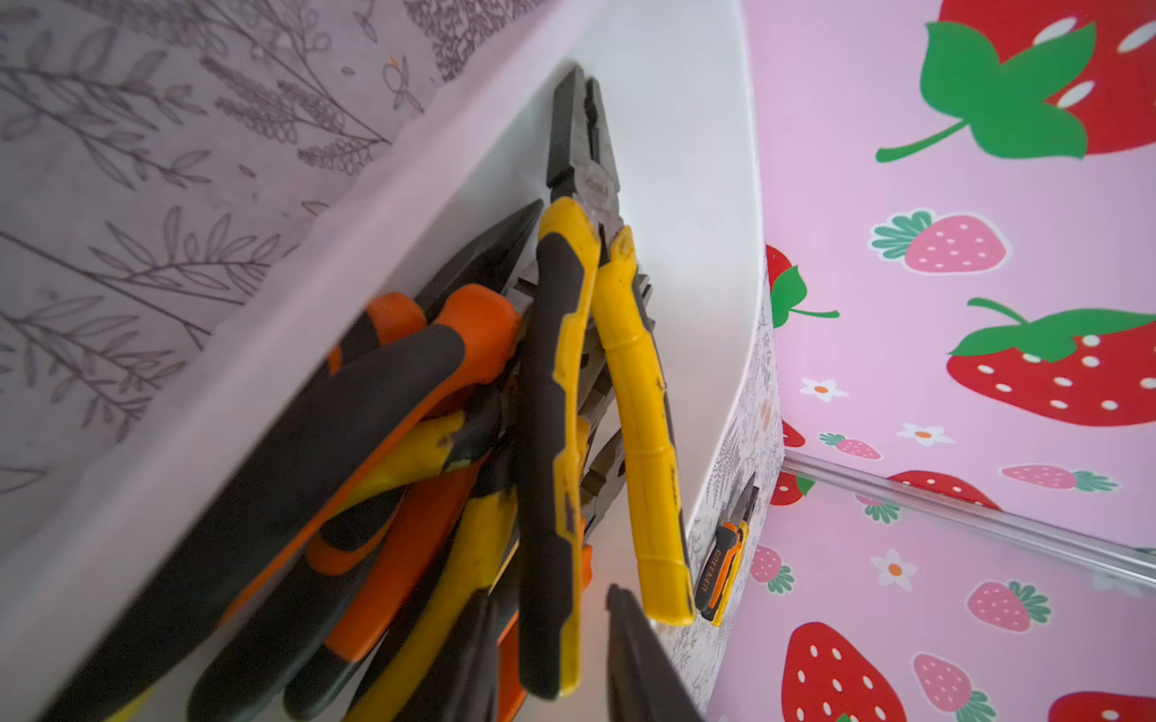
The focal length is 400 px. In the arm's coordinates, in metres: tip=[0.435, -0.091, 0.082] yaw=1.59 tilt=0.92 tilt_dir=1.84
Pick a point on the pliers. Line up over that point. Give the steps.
Pliers: at (587, 264)
Spot straight below the gripper: (405, 500)
Offset right in the image: about 0.021 m
Offset up in the image: about 0.072 m
Image right, in the arm's axes = (cos(yaw), sin(yaw)) = (cos(1.59), sin(1.59)) = (-0.019, 1.000)
Image up, in the arm's axes = (-sin(yaw), cos(yaw)) = (-1.000, -0.019)
Move = offset right * image right + offset up * image up = 0.021 * (-0.019, 1.000) + 0.072 * (-1.000, -0.019) = (-0.072, 0.020) m
Target = tip + move = (0.435, -0.091) + (-0.072, 0.020) = (0.363, -0.071) m
Length of the move = sqrt((-0.072)^2 + 0.020^2) = 0.075 m
Lined up before the move (within 0.02 m)? 0.075 >= 0.02, so no
